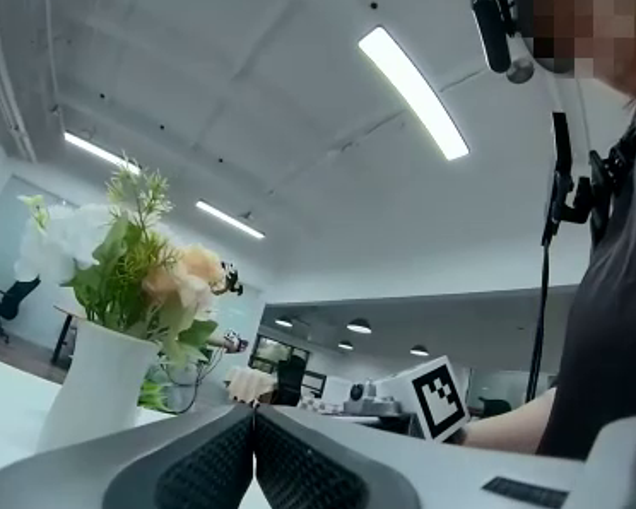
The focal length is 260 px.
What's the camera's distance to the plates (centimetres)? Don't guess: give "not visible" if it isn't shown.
not visible

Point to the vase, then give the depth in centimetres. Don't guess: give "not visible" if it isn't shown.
(96, 385), 13.7 centimetres

